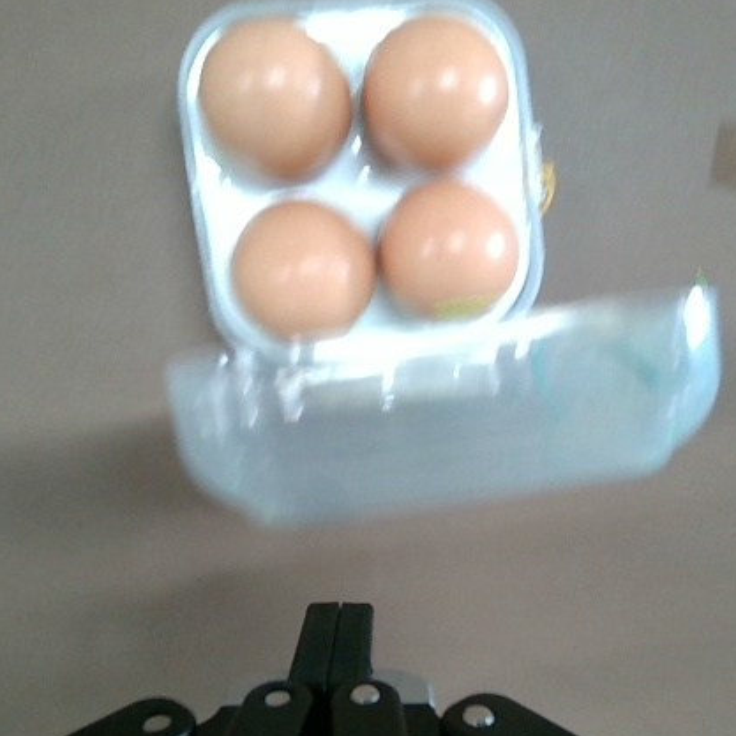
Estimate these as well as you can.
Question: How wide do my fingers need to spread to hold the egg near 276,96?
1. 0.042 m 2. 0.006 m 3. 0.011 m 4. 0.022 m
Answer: 1.

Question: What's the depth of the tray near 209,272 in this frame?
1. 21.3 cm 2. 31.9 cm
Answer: 1.

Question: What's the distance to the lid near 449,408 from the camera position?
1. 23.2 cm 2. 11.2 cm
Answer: 1.

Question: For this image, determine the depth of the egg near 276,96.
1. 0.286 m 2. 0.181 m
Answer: 2.

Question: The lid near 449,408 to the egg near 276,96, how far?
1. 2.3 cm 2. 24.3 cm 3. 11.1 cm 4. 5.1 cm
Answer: 3.

